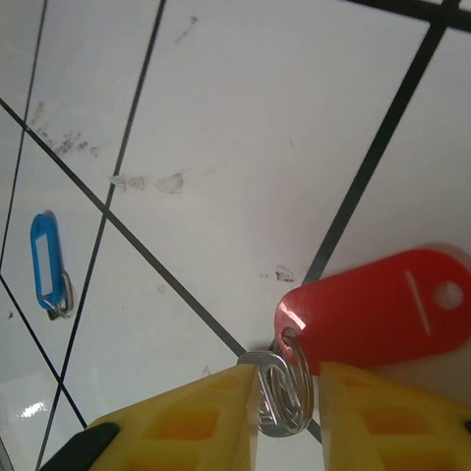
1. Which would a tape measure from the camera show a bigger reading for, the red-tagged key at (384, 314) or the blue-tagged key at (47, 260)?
the blue-tagged key
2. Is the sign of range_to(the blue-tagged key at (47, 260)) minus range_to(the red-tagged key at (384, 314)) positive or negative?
positive
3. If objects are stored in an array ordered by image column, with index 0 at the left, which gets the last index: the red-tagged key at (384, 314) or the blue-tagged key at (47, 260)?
the red-tagged key
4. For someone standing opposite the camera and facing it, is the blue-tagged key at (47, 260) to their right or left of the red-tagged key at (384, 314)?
right
